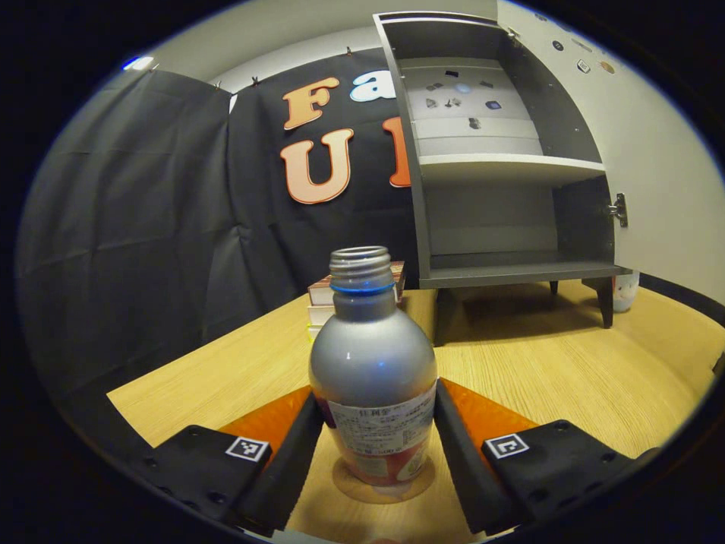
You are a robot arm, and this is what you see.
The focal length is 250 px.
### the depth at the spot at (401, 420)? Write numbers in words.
nine centimetres

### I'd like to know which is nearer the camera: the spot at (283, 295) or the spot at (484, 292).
the spot at (484, 292)

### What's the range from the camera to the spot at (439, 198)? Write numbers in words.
fifty-four centimetres

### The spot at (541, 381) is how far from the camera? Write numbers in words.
twenty-one centimetres

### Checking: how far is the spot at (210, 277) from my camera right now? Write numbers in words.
seventy-nine centimetres

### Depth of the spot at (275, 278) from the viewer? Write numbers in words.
ninety-seven centimetres

